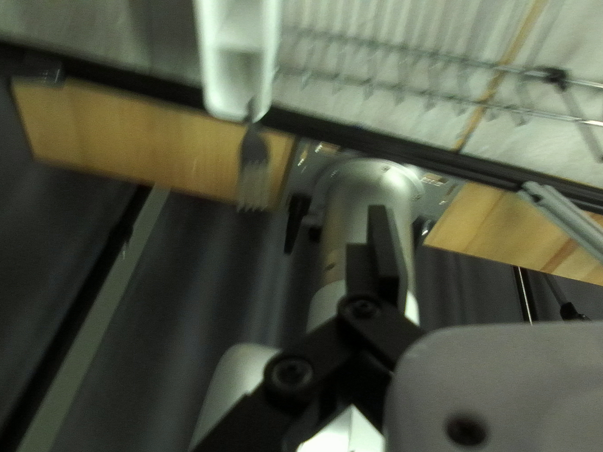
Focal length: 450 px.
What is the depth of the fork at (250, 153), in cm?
49.5
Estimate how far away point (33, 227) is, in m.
0.55
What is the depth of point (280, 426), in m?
0.09
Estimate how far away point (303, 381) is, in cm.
9.3
